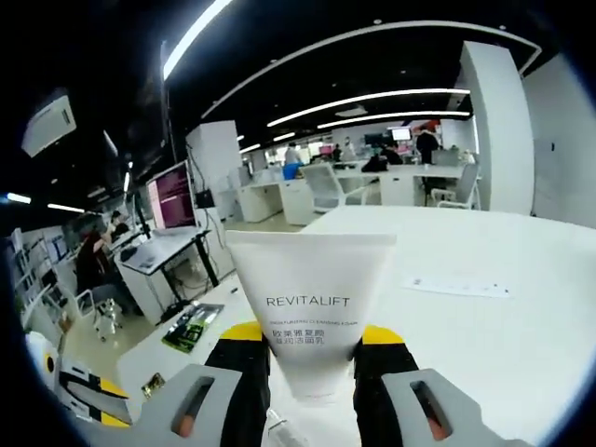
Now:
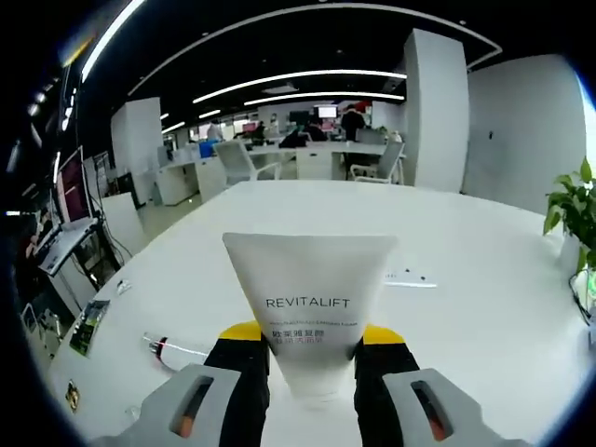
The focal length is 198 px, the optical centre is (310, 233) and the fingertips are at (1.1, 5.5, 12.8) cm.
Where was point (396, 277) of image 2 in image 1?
[468, 292]
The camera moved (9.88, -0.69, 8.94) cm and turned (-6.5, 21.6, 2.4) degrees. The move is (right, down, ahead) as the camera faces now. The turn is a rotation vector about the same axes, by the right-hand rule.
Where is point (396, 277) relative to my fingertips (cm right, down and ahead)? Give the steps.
In image 1: (468, 292)
Lens distortion: too large to triangulate
Estimated depth ≈ 32.0 cm
Right of the camera ≈ 15.1 cm
Down from the camera ≈ 7.8 cm
From the fingertips = (right, down, depth) - fingertips = (15.1, 7.8, 32.0) - (1.1, 5.5, 12.8) = (14.0, 2.3, 19.2) cm
Between the fingers? no
